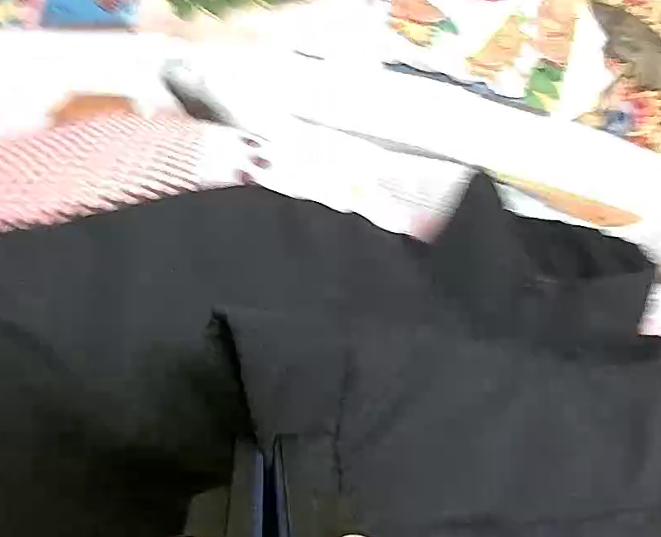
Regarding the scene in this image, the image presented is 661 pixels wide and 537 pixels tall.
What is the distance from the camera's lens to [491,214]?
353 mm

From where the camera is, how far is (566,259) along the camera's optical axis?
39.4cm

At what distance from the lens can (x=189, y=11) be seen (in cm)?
57.7

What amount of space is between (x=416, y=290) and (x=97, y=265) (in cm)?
18.3

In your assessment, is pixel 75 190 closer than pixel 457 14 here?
Yes

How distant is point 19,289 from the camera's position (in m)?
0.18

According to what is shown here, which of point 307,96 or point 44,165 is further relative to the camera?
point 307,96

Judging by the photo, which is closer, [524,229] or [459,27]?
[524,229]

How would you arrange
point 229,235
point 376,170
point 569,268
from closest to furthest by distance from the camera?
point 229,235
point 569,268
point 376,170

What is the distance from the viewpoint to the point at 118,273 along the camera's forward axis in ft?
0.69

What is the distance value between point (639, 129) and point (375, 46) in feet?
1.35

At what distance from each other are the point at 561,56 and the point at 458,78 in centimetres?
15.3

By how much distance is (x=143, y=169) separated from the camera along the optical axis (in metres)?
0.30

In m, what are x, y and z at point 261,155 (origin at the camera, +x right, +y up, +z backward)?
(-0.049, 0.083, -0.369)

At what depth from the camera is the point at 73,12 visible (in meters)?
0.56

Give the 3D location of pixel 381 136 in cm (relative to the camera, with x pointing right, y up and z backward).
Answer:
(7.1, 17.8, -68.1)

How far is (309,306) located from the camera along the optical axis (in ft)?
0.83

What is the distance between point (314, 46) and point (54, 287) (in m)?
0.52

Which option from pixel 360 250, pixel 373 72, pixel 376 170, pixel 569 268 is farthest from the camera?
pixel 373 72

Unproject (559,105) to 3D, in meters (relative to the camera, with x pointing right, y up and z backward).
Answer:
(0.322, 0.230, -0.642)

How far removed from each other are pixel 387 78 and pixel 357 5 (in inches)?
4.12

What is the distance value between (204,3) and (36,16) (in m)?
0.24

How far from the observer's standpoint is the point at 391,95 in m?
0.65
